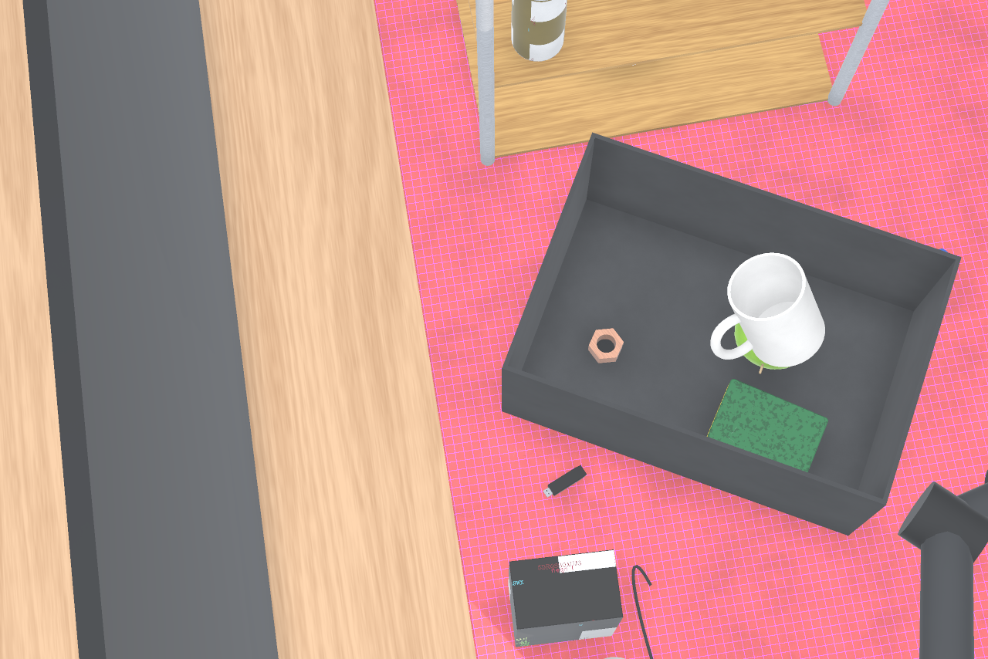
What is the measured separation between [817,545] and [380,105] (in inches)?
44.83

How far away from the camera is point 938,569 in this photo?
1386mm

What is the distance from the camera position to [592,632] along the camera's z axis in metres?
1.573

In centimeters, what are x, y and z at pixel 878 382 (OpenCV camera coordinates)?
(40.6, 5.6, 170.2)

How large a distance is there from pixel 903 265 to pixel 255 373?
1.081 meters

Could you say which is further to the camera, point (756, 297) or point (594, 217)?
point (594, 217)

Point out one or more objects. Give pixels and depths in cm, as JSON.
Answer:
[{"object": "sponge", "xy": [767, 426], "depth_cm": 166.0}, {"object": "mug", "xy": [769, 297], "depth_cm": 162.7}]

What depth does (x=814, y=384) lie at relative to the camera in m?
1.701

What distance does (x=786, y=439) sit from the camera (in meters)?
1.656

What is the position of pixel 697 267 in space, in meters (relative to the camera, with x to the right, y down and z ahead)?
(0.220, -0.067, 1.740)

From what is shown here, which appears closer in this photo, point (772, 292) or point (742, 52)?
point (772, 292)

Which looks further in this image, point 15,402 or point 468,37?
point 15,402

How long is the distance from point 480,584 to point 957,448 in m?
0.518

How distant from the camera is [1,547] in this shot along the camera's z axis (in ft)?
7.553

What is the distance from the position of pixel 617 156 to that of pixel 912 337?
36.0cm

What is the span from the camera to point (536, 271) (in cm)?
174.2

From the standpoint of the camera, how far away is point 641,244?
1.748m

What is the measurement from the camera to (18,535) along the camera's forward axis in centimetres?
230.7
